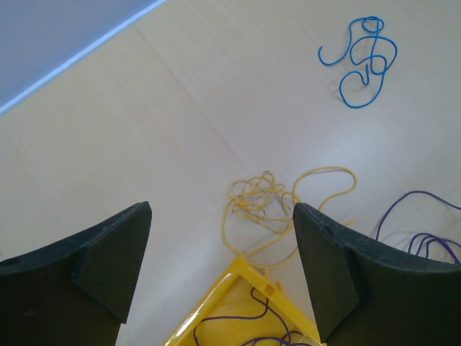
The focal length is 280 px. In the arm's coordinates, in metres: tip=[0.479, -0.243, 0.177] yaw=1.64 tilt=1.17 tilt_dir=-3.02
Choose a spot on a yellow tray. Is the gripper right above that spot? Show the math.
Yellow tray: at (220, 333)
Going straight down, the gripper lands at: (245, 231)
Gap right in the picture ≈ -0.027 m
Gap up in the picture ≈ -0.098 m
Picture right, in the arm's axes = (cos(yaw), sin(yaw)) = (cos(1.64), sin(1.64)) = (-0.069, 0.998)
Picture up, in the arm's axes = (-sin(yaw), cos(yaw)) = (-0.998, -0.069)
Move = gap right · picture right + gap up · picture up = -0.027 · (-0.069, 0.998) + (-0.098) · (-0.998, -0.069) = (0.100, -0.020) m
New position = tip + move = (0.479, -0.243) + (0.100, -0.020) = (0.579, -0.263) m
Length of the move = √(0.100² + (-0.020)²) = 0.102 m
Lined up (within 0.02 m)? 0.102 ≥ 0.02, so no
